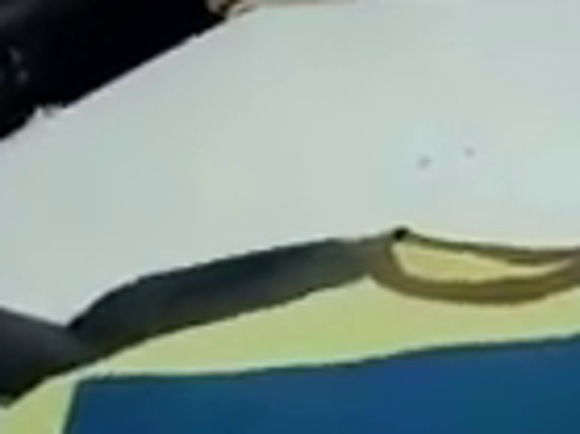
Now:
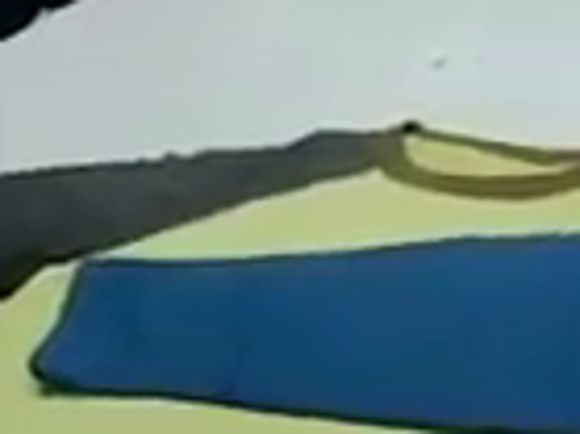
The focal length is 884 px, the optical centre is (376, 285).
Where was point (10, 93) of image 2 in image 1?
[4, 205]
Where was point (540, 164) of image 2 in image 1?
[529, 266]
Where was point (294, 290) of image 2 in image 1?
[289, 404]
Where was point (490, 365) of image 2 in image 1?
out of view
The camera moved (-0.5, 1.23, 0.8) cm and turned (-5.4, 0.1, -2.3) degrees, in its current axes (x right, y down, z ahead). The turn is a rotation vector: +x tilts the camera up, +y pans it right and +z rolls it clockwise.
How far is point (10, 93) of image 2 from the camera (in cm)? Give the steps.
In image 1: (4, 205)
Lens distortion: too large to triangulate
Depth by eye ≈ 66.5 cm
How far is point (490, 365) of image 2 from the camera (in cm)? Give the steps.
In image 1: out of view, so can't triangulate
Depth by eye ≈ 32.0 cm
